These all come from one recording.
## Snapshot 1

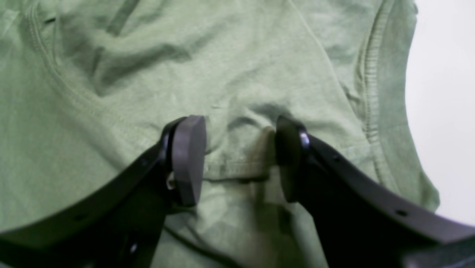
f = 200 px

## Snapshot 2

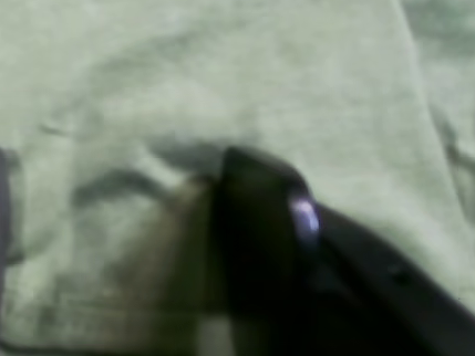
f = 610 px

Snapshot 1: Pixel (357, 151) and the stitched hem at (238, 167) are 72 mm apart.
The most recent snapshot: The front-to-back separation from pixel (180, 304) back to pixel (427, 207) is 21 mm.
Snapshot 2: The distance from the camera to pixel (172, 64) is 120 mm.
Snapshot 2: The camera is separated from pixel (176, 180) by 114 mm.
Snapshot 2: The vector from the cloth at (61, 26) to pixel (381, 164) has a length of 69 mm.
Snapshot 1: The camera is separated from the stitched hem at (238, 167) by 110 mm.
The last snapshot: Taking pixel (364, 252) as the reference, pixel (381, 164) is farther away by 45 mm.
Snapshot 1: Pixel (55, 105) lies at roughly 116 mm from the camera.
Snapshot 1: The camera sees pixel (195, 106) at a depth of 119 mm.
